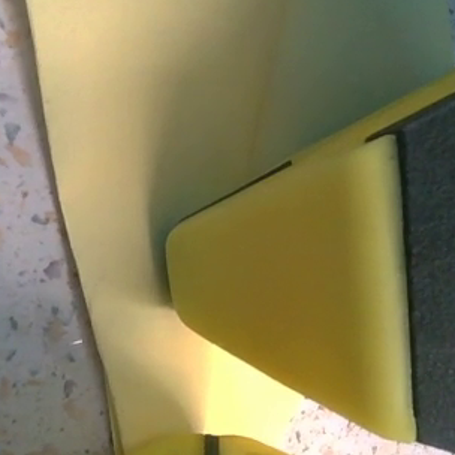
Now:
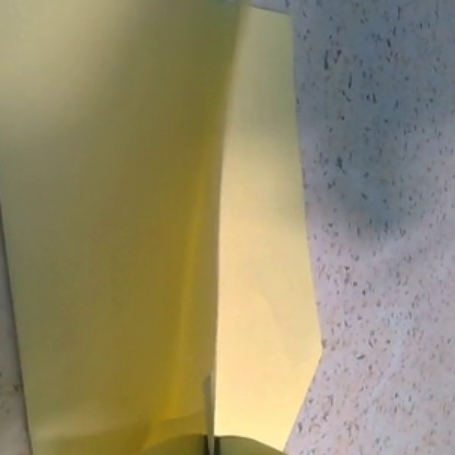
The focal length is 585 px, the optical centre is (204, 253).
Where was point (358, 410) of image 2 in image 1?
out of view
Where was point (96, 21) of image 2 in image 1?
out of view
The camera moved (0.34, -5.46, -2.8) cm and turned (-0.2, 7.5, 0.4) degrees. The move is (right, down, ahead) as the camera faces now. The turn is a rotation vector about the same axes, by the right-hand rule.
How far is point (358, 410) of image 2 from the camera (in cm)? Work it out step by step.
Same point in image 1: out of view, so can't triangulate
Depth ≈ 20.4 cm
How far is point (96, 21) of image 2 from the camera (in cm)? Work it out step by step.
Same point in image 1: out of view, so can't triangulate
Depth ≈ 11.3 cm
